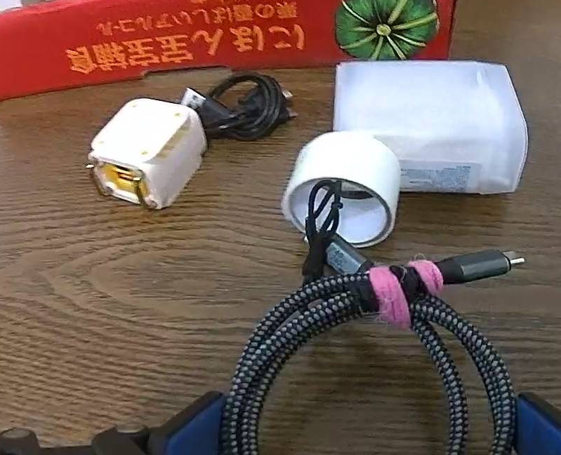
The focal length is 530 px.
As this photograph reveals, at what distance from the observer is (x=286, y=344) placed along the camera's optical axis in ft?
0.487

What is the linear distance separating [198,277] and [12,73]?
223mm

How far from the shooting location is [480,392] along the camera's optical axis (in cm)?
17.7

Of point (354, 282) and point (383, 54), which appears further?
point (383, 54)

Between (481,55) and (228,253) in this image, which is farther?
(481,55)

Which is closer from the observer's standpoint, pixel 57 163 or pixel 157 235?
pixel 157 235

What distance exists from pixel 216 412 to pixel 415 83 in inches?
6.64

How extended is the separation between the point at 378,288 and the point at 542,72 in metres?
0.229

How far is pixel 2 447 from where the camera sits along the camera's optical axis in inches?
3.28

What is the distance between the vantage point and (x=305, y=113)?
28.5cm

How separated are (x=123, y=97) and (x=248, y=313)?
0.597ft

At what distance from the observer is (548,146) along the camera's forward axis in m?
0.253

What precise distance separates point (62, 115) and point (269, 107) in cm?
14.7

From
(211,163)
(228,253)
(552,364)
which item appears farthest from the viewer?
(211,163)

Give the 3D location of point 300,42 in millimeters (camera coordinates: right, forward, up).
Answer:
(9, 295, 109)

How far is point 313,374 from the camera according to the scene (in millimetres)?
192

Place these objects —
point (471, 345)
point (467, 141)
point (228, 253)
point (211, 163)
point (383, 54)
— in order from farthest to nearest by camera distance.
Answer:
point (383, 54)
point (211, 163)
point (228, 253)
point (467, 141)
point (471, 345)

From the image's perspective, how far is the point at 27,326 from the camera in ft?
0.726

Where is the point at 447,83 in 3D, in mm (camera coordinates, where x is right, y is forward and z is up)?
(75, 227, 68)

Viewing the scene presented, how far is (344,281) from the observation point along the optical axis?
0.514ft

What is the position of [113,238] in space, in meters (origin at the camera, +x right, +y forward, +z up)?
(-0.081, 0.246, -0.004)

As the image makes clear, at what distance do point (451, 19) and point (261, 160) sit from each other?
0.134 metres

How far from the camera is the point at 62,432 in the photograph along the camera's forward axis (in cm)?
18.8
